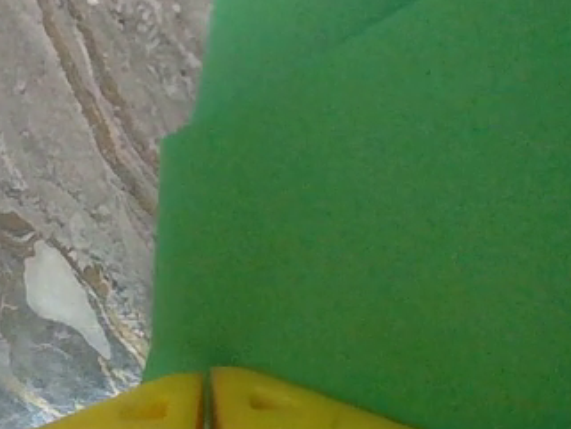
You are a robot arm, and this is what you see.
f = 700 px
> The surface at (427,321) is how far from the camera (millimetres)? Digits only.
71
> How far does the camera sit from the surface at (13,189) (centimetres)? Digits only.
10.9
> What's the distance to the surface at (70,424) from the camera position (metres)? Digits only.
0.076
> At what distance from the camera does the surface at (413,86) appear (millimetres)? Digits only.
63
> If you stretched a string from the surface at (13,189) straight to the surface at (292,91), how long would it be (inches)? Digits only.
2.3
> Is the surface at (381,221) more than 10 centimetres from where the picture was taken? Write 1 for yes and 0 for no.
0
